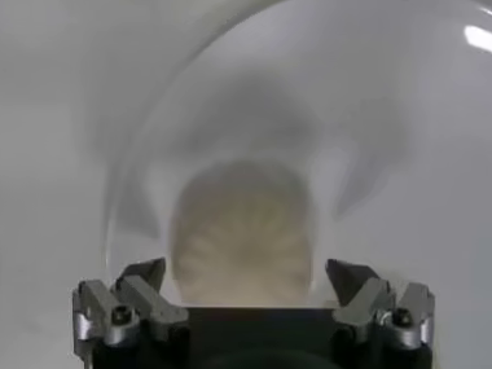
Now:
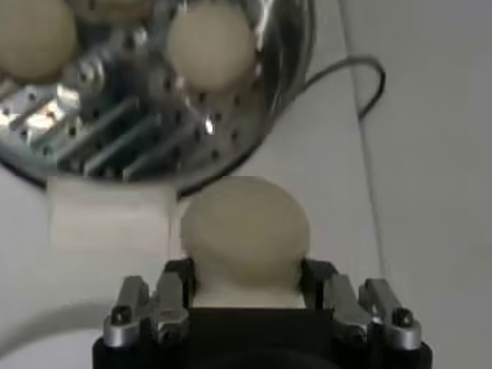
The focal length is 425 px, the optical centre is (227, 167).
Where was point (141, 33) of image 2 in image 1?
out of view
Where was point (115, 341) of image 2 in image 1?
on the gripper
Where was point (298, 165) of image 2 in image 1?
out of view
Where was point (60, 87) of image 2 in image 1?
out of view
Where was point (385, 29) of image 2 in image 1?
out of view
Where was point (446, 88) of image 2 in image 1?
out of view
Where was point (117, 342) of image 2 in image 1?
on the gripper
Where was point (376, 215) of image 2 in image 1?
out of view
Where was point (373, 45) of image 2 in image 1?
out of view
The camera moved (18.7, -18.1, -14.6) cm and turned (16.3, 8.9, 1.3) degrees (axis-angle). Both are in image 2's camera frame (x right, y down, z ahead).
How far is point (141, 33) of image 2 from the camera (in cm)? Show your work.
In image 1: out of view, so can't triangulate
Depth ≈ 38.2 cm
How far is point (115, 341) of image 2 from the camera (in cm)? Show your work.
In image 1: it moves with the camera, so can't triangulate
Depth ≈ 14.0 cm
